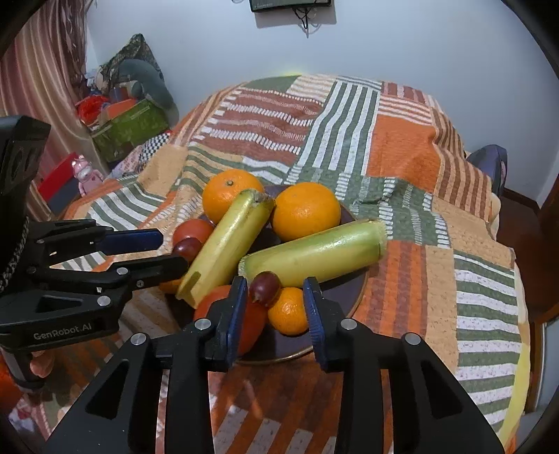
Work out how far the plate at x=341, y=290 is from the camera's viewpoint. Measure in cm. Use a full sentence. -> Looking through the camera, the plate at x=341, y=290 is about 16 cm away.
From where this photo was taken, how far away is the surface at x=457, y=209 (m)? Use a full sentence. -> Along the camera's viewing axis, the surface at x=457, y=209 is 0.23 m out.
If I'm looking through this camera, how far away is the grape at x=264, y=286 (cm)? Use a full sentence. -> The grape at x=264, y=286 appears at a camera distance of 13 cm.
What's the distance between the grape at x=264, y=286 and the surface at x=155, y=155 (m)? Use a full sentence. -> Taking depth into account, the grape at x=264, y=286 and the surface at x=155, y=155 are 0.39 m apart.
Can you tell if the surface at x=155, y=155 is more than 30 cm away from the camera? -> Yes.
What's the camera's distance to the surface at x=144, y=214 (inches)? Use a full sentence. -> The surface at x=144, y=214 is at a depth of 12 in.
